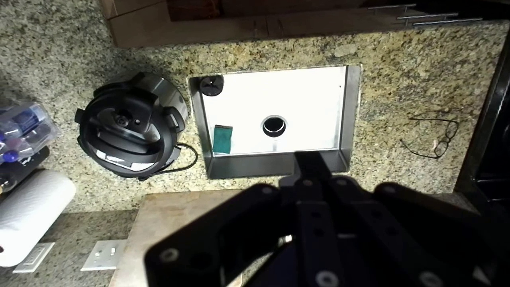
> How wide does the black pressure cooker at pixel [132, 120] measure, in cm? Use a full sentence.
The black pressure cooker at pixel [132, 120] is approximately 24.6 centimetres in width.
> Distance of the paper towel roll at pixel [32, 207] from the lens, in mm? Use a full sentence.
From the lens, the paper towel roll at pixel [32, 207] is about 875 millimetres away.
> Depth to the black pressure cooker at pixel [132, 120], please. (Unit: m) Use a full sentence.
The black pressure cooker at pixel [132, 120] lies at roughly 0.661 metres from the camera.
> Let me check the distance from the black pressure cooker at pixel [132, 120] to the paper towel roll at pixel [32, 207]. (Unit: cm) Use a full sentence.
The real-world distance between the black pressure cooker at pixel [132, 120] and the paper towel roll at pixel [32, 207] is approximately 50.7 centimetres.
